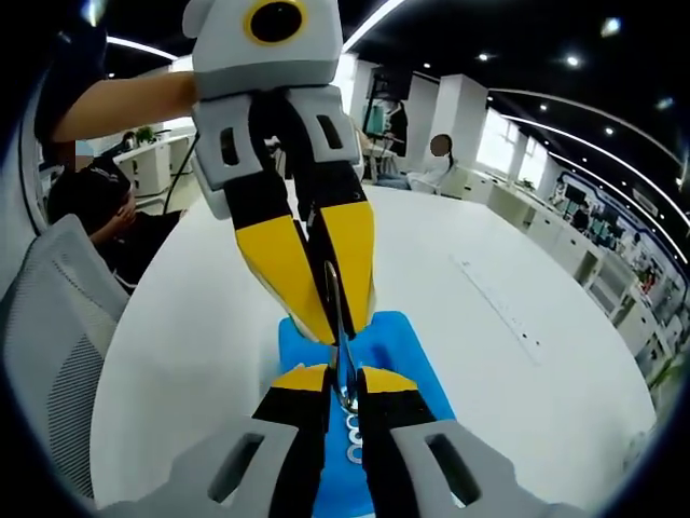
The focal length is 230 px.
What's the distance from my viewpoint to the surface at (443, 234)? I need it in m. Return JSON. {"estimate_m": 0.55}
Between the surface at (378, 212) and the surface at (201, 103), which is nearer the lens? Return JSON. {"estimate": "surface at (201, 103)"}
Next, the distance between the surface at (425, 111) and the surface at (188, 180). I need it in m. Return JSON. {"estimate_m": 4.40}
